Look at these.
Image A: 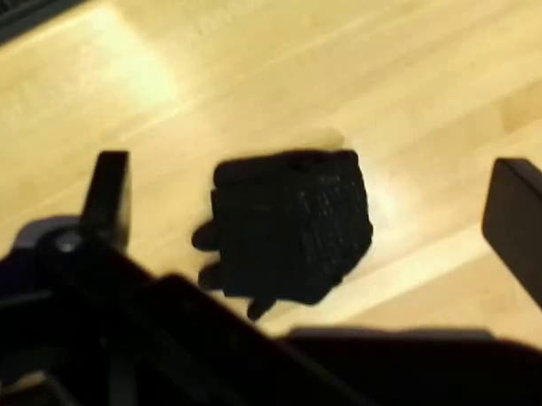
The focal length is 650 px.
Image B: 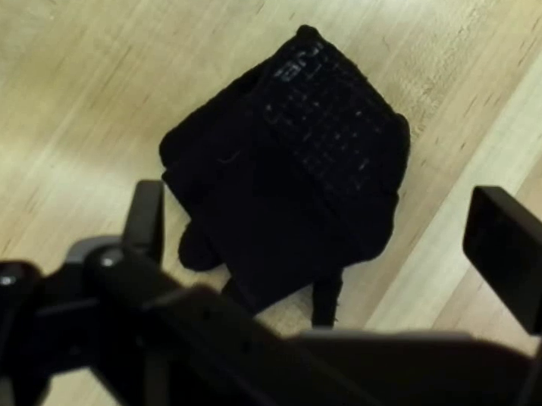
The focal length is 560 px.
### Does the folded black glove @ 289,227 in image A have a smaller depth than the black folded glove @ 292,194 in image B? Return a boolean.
false

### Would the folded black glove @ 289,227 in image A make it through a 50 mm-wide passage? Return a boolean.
false

